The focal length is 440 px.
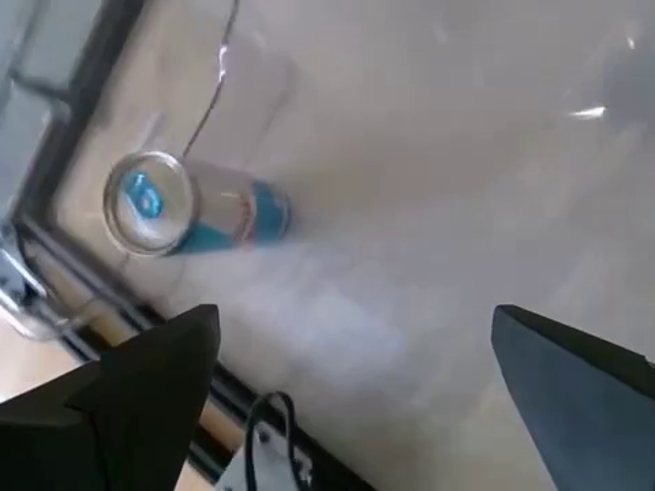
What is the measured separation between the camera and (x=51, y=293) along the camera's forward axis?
390 mm

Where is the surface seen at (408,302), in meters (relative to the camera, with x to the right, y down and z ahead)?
(0.056, 0.039, 0.306)

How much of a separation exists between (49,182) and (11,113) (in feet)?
0.291

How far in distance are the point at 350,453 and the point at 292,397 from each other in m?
0.058

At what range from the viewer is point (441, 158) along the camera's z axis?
0.299m

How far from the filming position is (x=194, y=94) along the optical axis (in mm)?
359

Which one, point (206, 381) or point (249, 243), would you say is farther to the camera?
point (249, 243)

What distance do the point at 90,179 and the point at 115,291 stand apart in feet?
0.344

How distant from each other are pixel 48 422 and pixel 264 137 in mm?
307

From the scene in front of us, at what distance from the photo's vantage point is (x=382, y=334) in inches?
12.29

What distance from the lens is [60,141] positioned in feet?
1.279

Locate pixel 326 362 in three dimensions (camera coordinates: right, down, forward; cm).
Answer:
(0.0, 8.6, 32.5)

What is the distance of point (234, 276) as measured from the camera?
349 millimetres

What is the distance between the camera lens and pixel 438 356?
0.984ft

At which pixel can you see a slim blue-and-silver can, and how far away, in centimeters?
(190, 212), 20.8 centimeters

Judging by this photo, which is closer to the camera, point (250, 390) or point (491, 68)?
point (491, 68)

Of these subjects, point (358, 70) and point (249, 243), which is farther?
point (358, 70)

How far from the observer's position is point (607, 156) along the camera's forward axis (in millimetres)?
268
